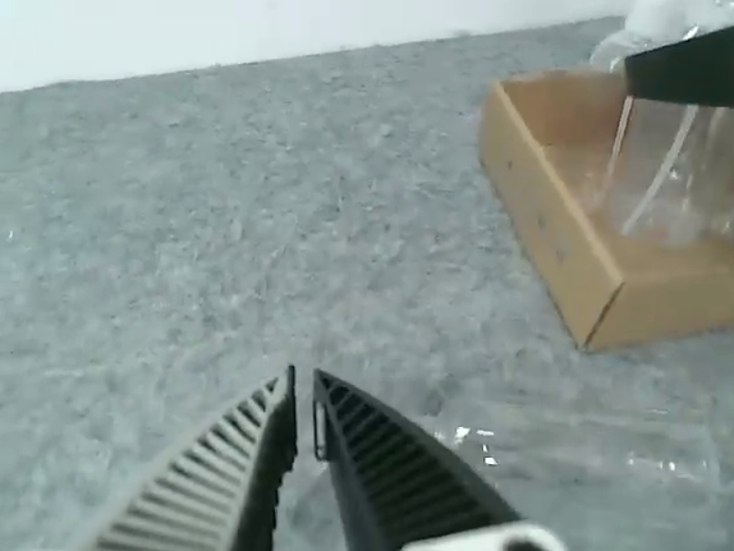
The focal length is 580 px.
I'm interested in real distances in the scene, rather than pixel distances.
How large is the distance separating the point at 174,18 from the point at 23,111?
0.441ft

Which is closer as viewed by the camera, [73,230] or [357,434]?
[357,434]

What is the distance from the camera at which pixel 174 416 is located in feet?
0.866

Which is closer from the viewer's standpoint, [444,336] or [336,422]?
[336,422]

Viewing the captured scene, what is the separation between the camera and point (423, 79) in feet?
1.470

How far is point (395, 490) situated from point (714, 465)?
0.710 ft

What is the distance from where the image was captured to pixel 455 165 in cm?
38.9

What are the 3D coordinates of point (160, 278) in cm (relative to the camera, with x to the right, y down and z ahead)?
(-11.5, 0.1, 32.1)

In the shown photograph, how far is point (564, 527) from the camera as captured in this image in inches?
9.12

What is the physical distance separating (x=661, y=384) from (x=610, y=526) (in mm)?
78

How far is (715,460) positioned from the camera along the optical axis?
250mm

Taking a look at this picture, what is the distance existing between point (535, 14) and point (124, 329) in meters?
0.439

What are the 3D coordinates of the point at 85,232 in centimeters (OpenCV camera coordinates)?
(-16.8, -2.6, 34.4)

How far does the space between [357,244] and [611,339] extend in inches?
5.75

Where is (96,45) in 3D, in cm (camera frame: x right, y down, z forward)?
(-21.3, -18.1, 45.7)

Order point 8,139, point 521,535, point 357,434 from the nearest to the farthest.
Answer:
1. point 521,535
2. point 357,434
3. point 8,139

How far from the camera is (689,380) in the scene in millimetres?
277

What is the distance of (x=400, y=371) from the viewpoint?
0.922 ft

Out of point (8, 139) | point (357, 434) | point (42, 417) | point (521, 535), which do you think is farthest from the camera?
point (8, 139)

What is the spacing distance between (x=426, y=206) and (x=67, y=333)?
8.52 inches

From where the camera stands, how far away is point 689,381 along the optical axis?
0.277 meters

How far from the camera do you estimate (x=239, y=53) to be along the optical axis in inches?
19.12

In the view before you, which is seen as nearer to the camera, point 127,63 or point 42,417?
point 42,417
